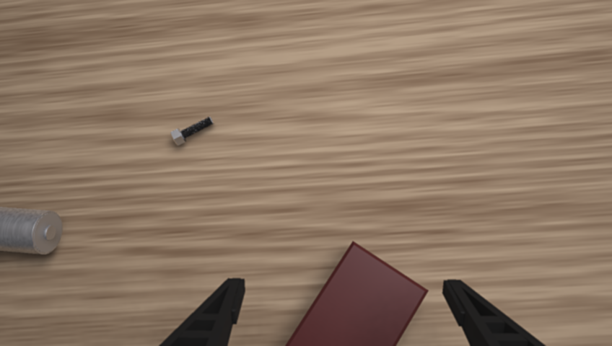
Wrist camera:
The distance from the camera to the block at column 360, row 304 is one hundred seventy-six millimetres.
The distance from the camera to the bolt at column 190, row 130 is two hundred twenty-one millimetres.
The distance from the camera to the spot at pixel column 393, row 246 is two hundred one millimetres.
